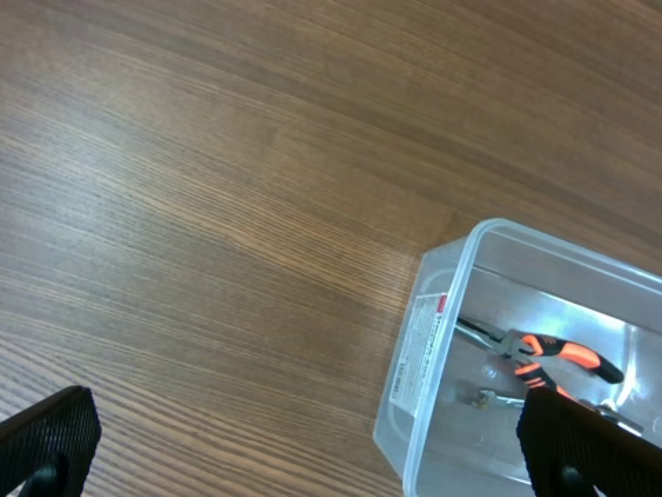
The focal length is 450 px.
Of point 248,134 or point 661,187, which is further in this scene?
point 661,187

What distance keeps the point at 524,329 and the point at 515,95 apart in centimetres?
21.0

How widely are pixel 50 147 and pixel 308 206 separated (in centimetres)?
19.7

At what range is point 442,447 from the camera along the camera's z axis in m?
0.363

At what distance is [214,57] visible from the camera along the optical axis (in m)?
0.356

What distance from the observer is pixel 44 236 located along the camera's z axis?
0.313 metres

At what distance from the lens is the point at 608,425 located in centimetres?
7.5

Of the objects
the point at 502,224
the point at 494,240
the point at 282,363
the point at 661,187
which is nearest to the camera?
the point at 502,224

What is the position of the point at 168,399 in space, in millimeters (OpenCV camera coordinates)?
(-118, 110, 321)

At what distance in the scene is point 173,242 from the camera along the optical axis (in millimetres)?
333

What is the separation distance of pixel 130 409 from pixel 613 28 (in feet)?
1.807

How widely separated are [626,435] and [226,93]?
1.140 feet

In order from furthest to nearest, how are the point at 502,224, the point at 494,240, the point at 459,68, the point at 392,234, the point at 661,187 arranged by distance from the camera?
the point at 661,187
the point at 459,68
the point at 392,234
the point at 494,240
the point at 502,224

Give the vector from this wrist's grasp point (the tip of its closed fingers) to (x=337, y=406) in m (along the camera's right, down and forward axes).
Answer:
(0.009, 0.089, 0.253)

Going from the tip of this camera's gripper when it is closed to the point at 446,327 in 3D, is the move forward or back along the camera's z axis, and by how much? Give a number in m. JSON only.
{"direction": "forward", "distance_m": 0.174}

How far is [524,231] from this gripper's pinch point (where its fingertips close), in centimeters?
24.4

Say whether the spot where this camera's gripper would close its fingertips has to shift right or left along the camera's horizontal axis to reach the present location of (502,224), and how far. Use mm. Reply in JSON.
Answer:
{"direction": "right", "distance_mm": 114}

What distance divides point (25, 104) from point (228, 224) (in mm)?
173

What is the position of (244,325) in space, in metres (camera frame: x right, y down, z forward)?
(-0.066, 0.058, 0.339)

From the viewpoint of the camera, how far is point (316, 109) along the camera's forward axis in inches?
14.58

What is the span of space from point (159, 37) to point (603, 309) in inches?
17.32

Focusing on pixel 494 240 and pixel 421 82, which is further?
pixel 421 82

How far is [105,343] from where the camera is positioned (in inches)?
12.40

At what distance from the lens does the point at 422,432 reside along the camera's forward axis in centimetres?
26.3

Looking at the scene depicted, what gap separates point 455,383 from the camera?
1.216ft

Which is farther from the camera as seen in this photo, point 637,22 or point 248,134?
point 637,22

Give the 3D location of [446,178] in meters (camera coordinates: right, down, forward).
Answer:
(0.099, -0.060, 0.389)
